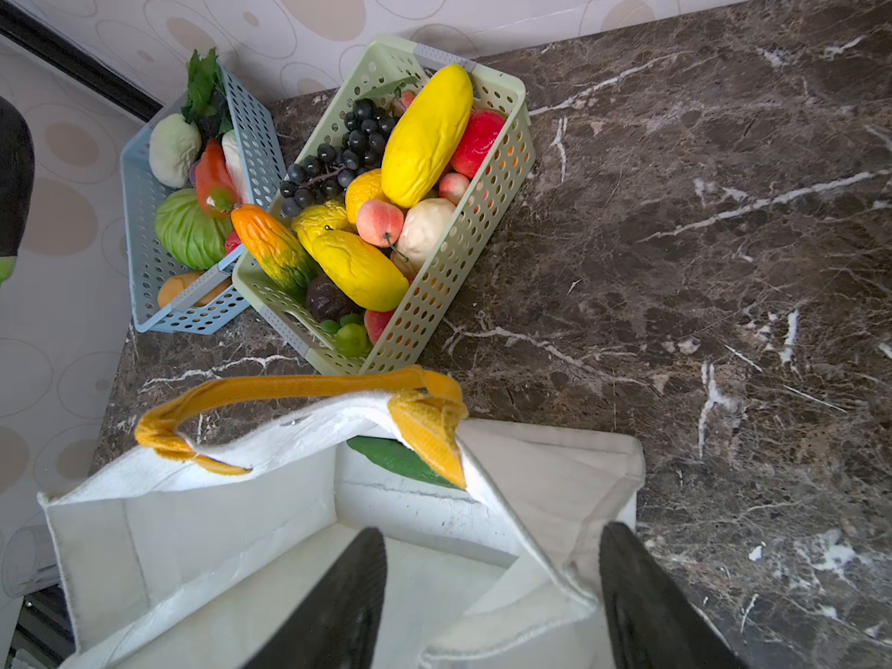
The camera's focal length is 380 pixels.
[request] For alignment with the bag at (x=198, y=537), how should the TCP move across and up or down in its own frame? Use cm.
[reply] Left: 19.0 cm, down: 13.4 cm.
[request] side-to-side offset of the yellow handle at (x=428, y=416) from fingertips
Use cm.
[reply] Left: 2.3 cm.
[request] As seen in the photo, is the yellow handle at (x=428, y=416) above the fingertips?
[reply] Yes.
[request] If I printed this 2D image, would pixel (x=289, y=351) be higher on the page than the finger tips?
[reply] Yes.
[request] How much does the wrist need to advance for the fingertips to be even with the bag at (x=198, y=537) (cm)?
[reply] 10.1 cm.
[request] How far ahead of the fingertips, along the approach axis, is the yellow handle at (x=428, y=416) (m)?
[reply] 0.052 m.
